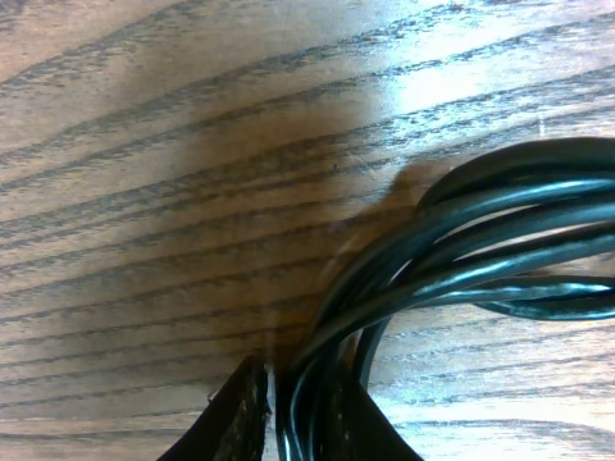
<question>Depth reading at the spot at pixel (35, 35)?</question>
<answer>About 8.1 cm from the camera.</answer>
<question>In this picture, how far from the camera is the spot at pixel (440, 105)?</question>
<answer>I'd say 8.3 cm.</answer>
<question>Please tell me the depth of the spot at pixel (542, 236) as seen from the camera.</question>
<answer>Approximately 8.5 cm.</answer>
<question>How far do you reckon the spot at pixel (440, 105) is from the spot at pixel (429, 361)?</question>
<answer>Just about 5.6 cm.</answer>
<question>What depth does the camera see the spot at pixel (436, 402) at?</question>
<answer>The camera is 9.8 cm from the spot at pixel (436, 402).</answer>
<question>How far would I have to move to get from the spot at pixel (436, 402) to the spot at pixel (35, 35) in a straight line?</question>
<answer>Best guess: 11.7 cm.</answer>
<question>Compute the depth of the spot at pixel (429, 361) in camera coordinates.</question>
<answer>9.6 cm.</answer>
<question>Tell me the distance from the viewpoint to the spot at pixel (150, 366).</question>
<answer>Roughly 9.7 cm from the viewpoint.</answer>
